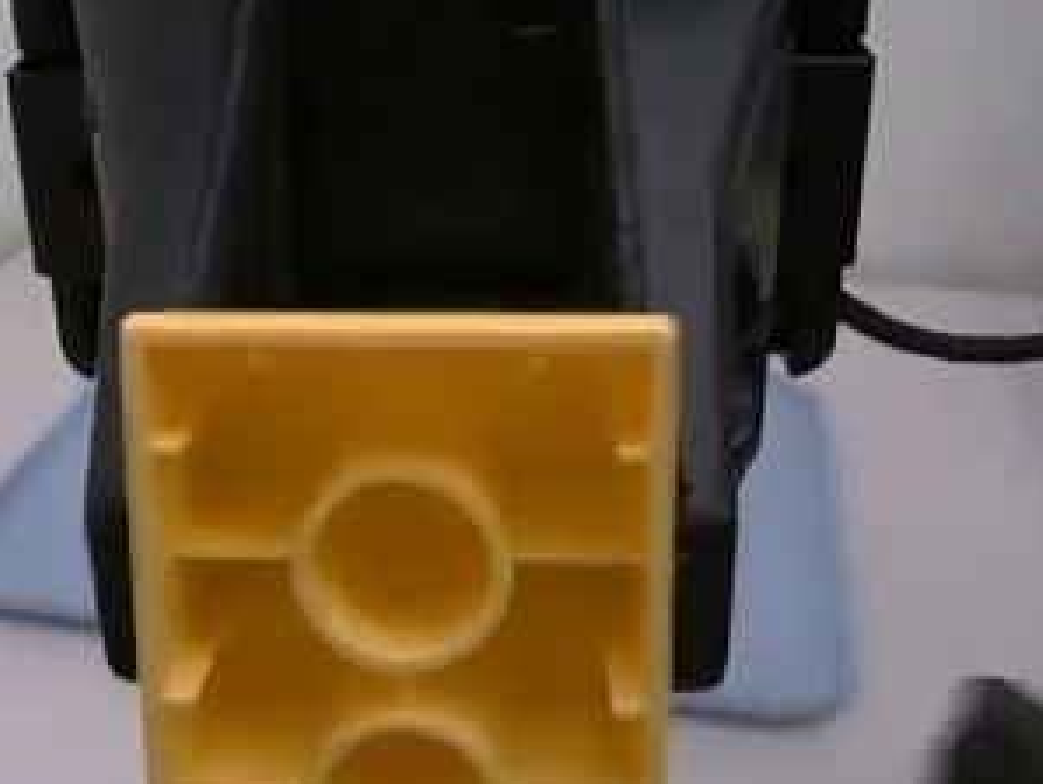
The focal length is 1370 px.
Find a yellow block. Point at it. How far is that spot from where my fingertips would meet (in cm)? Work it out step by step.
Where the fingertips would meet: at (425, 754), depth ≈ 9.5 cm
Yellow block: at (400, 516), depth ≈ 8.3 cm
Forward = object depth - fingertip depth = 8.3 - 9.5 = -1.2 cm
Right of the fingertips ≈ -0.2 cm
Down from the fingertips ≈ -1.9 cm
Straight-line distance = √(forward² + right² + down²) = √((-1.2)² + (-0.2)² + (-1.9)²) = 2.3 cm
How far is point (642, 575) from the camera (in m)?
0.080
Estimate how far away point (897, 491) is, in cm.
67.1
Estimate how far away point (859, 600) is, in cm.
58.9
